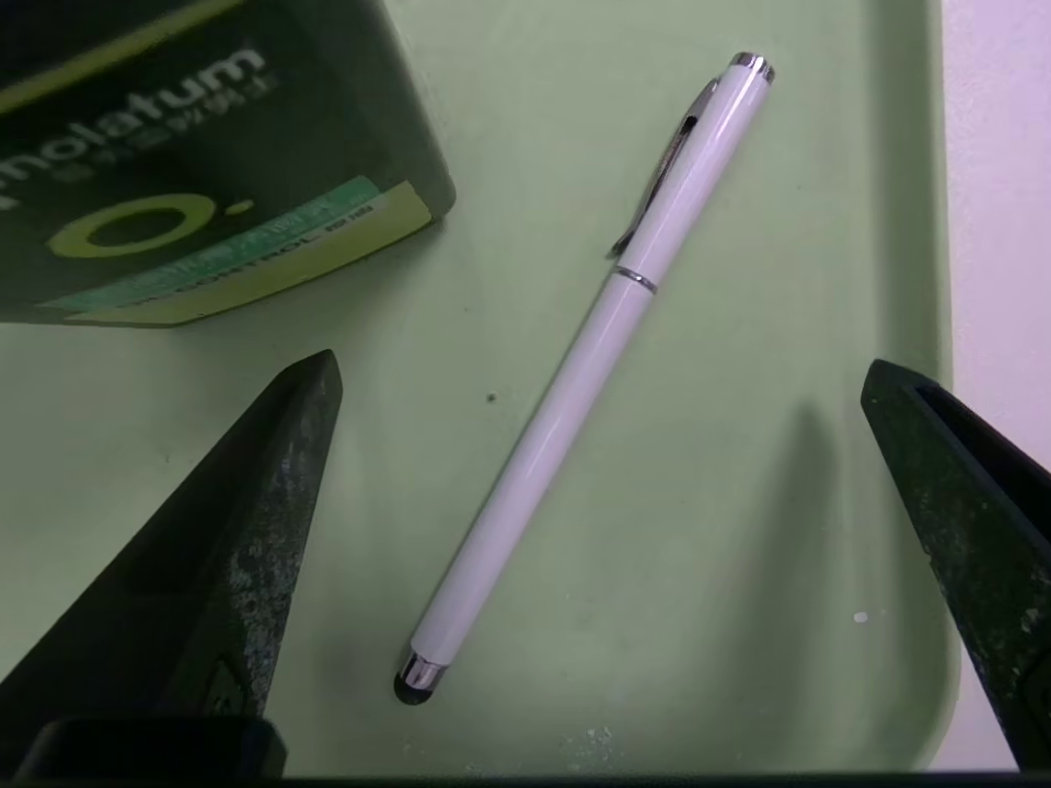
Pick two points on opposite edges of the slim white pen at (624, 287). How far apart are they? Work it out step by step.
True span ≈ 14.2 cm
Endpoints: (398, 695), (754, 54)
Span in the image = √((754 - 398)² + (695 - 54)²) = 733 px
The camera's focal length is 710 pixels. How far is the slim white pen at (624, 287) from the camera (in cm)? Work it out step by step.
Distance from the camera = focal length × true span / span in the image = 710 × 14.2 / 733 = 13.8 cm
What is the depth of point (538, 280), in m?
0.139
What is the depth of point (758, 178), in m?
0.139
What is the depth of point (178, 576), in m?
0.075
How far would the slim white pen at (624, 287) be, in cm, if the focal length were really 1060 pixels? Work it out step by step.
Distance from the camera = focal length × true span / span in the image = 1060 × 14.2 / 733 = 20.5 cm
